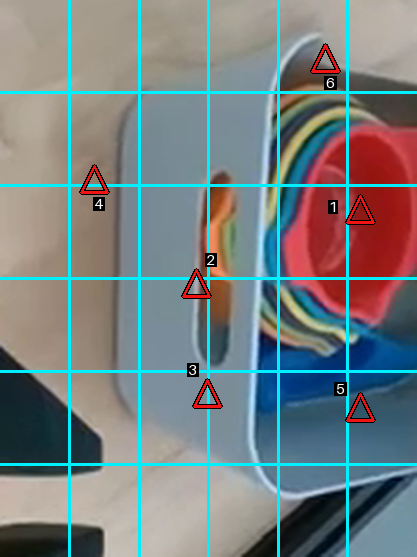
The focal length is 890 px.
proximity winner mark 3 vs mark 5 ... mark 3
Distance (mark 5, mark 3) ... 4.7 in
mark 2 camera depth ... 11.1 in
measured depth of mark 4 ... 12.2 in
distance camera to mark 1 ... 12.3 in
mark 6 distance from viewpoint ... 14.8 in
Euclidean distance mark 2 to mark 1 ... 2.7 in
